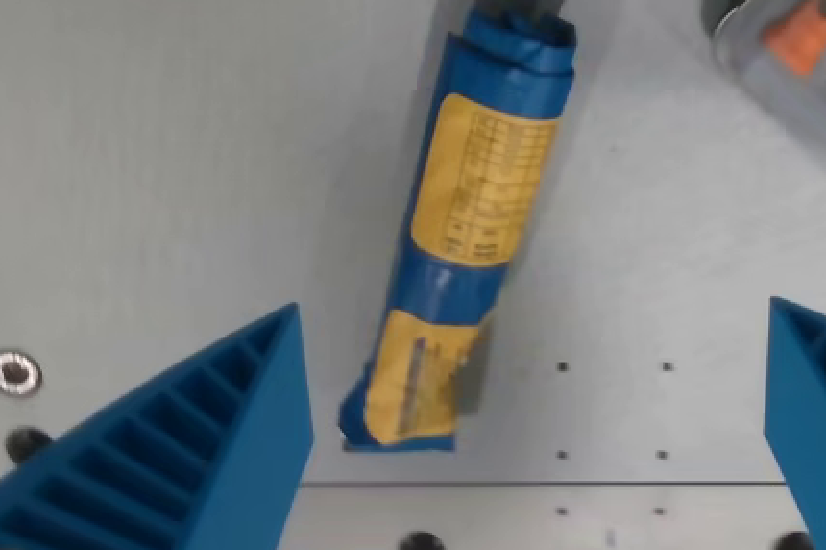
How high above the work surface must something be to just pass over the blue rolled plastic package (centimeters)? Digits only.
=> 3.4
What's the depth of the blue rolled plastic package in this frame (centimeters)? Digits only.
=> 32.3
